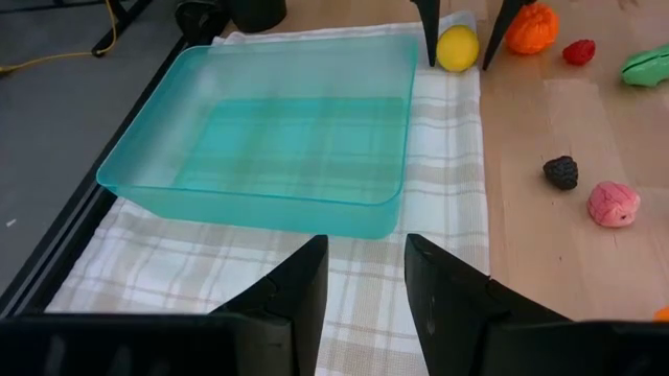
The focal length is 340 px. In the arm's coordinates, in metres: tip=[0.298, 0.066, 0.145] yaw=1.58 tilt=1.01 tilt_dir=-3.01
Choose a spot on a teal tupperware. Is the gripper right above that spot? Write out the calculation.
Teal tupperware: at (261, 145)
Where the gripper would land: (393, 352)
Gap right in the picture ≈ -0.117 m
Gap up in the picture ≈ 0.202 m
Picture right, in the arm's axes = (cos(yaw), sin(yaw)) = (cos(1.58), sin(1.58)) = (-0.009, 1.000)
Picture up, in the arm's axes = (-sin(yaw), cos(yaw)) = (-1.000, -0.009)
Move = gap right · picture right + gap up · picture up = -0.117 · (-0.009, 1.000) + 0.202 · (-1.000, -0.009) = (-0.201, -0.119) m
Target = tip + move = (0.298, 0.066) + (-0.201, -0.119) = (0.097, -0.053) m
Length of the move = √((-0.201)² + (-0.119)²) = 0.234 m
Lined up (within 0.02 m)? 0.234 ≥ 0.02, so no
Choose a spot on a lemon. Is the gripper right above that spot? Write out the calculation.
Lemon: at (458, 42)
Where the gripper would land: (393, 352)
Gap right in the picture ≈ 0.096 m
Gap up in the picture ≈ 0.277 m
Picture right, in the arm's axes = (cos(yaw), sin(yaw)) = (cos(1.58), sin(1.58)) = (-0.009, 1.000)
Picture up, in the arm's axes = (-sin(yaw), cos(yaw)) = (-1.000, -0.009)
Move = gap right · picture right + gap up · picture up = 0.096 · (-0.009, 1.000) + 0.277 · (-1.000, -0.009) = (-0.278, 0.094) m
Target = tip + move = (0.298, 0.066) + (-0.278, 0.094) = (0.020, 0.160) m
Length of the move = √((-0.278)² + 0.094²) = 0.293 m
Lined up (within 0.02 m)? 0.293 ≥ 0.02, so no
